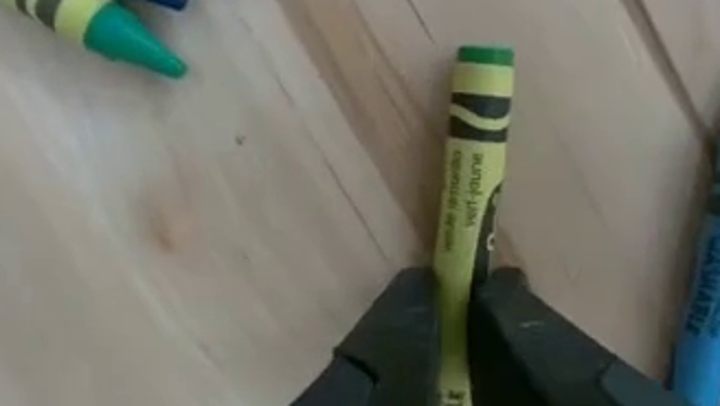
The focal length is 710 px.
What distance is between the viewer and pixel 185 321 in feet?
0.378

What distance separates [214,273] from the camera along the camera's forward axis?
4.48 inches

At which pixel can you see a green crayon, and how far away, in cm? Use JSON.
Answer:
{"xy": [468, 178], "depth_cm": 10.0}

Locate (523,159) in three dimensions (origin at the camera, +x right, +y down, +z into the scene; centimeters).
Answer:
(2.5, -0.7, 10.6)

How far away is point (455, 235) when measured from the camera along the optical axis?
0.101 m

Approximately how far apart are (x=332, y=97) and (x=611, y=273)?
0.163 ft

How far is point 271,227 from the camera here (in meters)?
0.112

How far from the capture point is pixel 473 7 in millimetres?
104

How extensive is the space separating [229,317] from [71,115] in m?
0.040

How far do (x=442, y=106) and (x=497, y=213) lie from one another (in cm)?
1.8

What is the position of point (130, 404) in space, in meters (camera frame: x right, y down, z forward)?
(-0.037, 0.033, 0.118)

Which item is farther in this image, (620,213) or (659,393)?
(620,213)

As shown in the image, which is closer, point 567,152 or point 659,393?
point 659,393

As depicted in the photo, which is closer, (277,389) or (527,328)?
(527,328)

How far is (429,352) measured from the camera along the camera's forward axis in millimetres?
77

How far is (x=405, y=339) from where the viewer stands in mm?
79

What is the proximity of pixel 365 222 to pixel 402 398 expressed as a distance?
46 mm

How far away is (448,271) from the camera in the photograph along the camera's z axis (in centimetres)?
10.2
